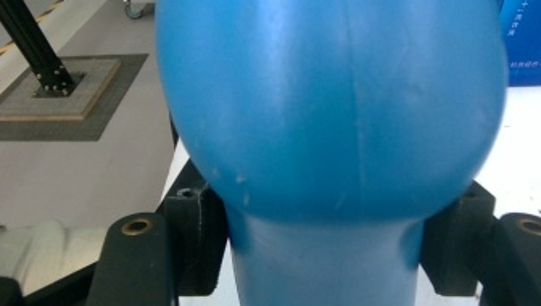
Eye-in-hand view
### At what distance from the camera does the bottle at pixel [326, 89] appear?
4.7 centimetres.

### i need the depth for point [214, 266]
8.2 centimetres.

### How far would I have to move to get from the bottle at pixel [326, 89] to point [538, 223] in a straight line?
5.5 centimetres.

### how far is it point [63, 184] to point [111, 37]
103.7 centimetres.

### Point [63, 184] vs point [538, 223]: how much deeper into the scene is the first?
113.1 centimetres.

